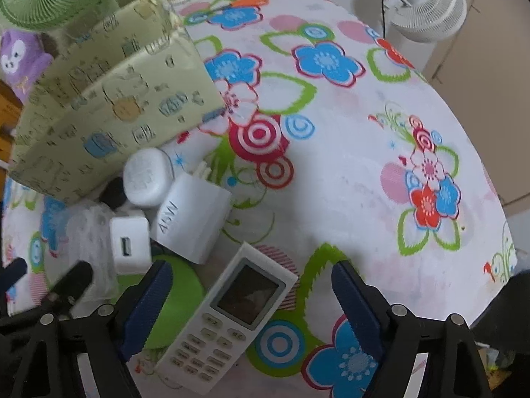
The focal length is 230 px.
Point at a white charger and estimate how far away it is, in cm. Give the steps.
Pixel: (190, 219)
Edges: (173, 251), (209, 182)
Size in the image = sqrt((209 - 173)^2 + (251 - 182)^2) = 78 px
Real size: about 5.4 cm
Distance from the camera = focal length * real size / size in the image = 230 * 5.4 / 78 = 15.9 cm
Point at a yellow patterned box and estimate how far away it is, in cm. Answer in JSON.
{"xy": [131, 85], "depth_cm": 12.5}
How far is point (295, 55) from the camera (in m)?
0.22
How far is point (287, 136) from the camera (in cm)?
18.8
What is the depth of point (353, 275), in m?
0.09
